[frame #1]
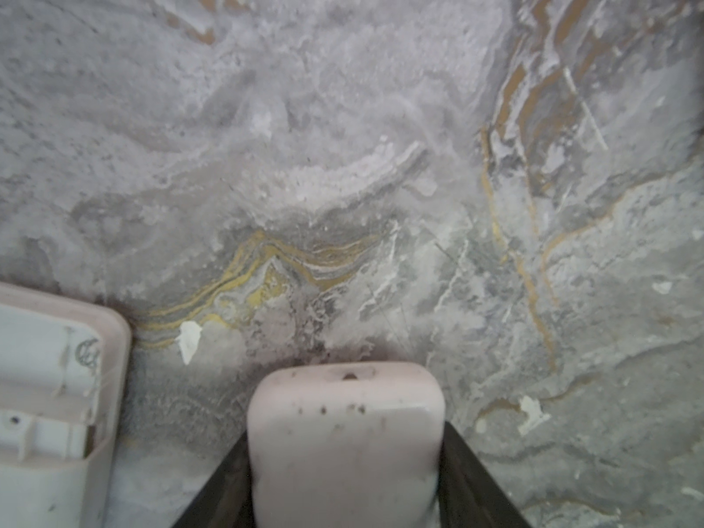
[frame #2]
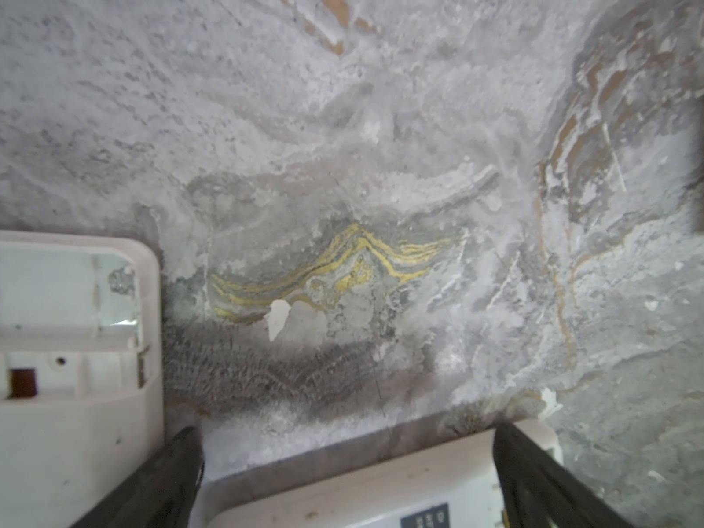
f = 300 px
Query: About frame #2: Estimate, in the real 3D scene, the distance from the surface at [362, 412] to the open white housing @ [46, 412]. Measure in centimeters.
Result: approx. 8.9 centimetres
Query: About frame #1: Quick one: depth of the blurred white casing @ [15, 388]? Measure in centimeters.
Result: approx. 7.5 centimetres
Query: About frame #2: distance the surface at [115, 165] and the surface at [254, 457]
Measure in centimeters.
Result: approx. 9.5 centimetres
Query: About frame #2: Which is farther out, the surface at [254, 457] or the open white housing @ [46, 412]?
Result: the surface at [254, 457]
